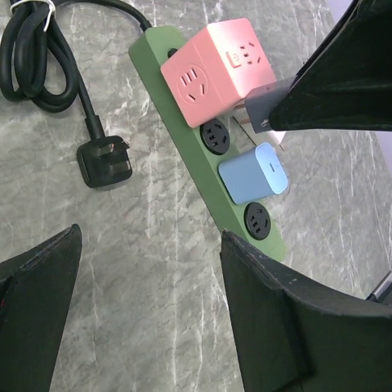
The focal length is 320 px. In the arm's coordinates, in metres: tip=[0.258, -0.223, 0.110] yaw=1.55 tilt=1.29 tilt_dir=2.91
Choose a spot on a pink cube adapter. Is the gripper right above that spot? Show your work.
Pink cube adapter: at (217, 73)
Spot straight below the gripper: (74, 259)
Offset right in the image ≈ 0.062 m
Offset up in the image ≈ 0.132 m
Image right, in the arm's axes = (cos(yaw), sin(yaw)) = (cos(1.55), sin(1.55)) = (0.021, 1.000)
Image up, in the arm's axes = (-sin(yaw), cos(yaw)) = (-1.000, 0.021)
Move = offset right × image right + offset up × image up = 0.062 × (0.021, 1.000) + 0.132 × (-1.000, 0.021) = (-0.131, 0.065) m
Target = tip + move = (0.258, -0.223) + (-0.131, 0.065) = (0.127, -0.158) m
Distance to move = √((-0.131)² + 0.065²) = 0.146 m
Lined up (within 0.02 m)? 0.146 ≥ 0.02, so no
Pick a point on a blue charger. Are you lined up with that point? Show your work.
Blue charger: at (253, 173)
Spot straight below the gripper: (74, 259)
Offset right in the image ≈ 0.117 m
Offset up in the image ≈ 0.073 m
Image right, in the arm's axes = (cos(yaw), sin(yaw)) = (cos(1.55), sin(1.55)) = (0.021, 1.000)
Image up, in the arm's axes = (-sin(yaw), cos(yaw)) = (-1.000, 0.021)
Move = offset right × image right + offset up × image up = 0.117 × (0.021, 1.000) + 0.073 × (-1.000, 0.021) = (-0.071, 0.119) m
Target = tip + move = (0.258, -0.223) + (-0.071, 0.119) = (0.187, -0.104) m
Distance to move = √((-0.071)² + 0.119²) = 0.139 m
Lined up (within 0.02 m)? 0.139 ≥ 0.02, so no
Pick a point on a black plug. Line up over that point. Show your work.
Black plug: at (105, 163)
Spot straight below the gripper: (74, 259)
Offset right in the image ≈ 0.009 m
Offset up in the image ≈ 0.067 m
Image right, in the arm's axes = (cos(yaw), sin(yaw)) = (cos(1.55), sin(1.55)) = (0.021, 1.000)
Image up, in the arm's axes = (-sin(yaw), cos(yaw)) = (-1.000, 0.021)
Move = offset right × image right + offset up × image up = 0.009 × (0.021, 1.000) + 0.067 × (-1.000, 0.021) = (-0.067, 0.010) m
Target = tip + move = (0.258, -0.223) + (-0.067, 0.010) = (0.191, -0.213) m
Distance to move = √((-0.067)² + 0.010²) = 0.068 m
Lined up before moving (within 0.02 m)? 0.068 ≥ 0.02, so no
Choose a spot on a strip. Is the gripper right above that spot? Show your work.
Strip: at (274, 246)
Spot straight below the gripper: (74, 259)
Offset right in the image ≈ 0.188 m
Offset up in the image ≈ 0.028 m
Image right, in the arm's axes = (cos(yaw), sin(yaw)) = (cos(1.55), sin(1.55)) = (0.021, 1.000)
Image up, in the arm's axes = (-sin(yaw), cos(yaw)) = (-1.000, 0.021)
Move = offset right × image right + offset up × image up = 0.188 × (0.021, 1.000) + 0.028 × (-1.000, 0.021) = (-0.024, 0.189) m
Target = tip + move = (0.258, -0.223) + (-0.024, 0.189) = (0.234, -0.034) m
Distance to move = √((-0.024)² + 0.189²) = 0.191 m
Lined up (within 0.02 m)? 0.191 ≥ 0.02, so no
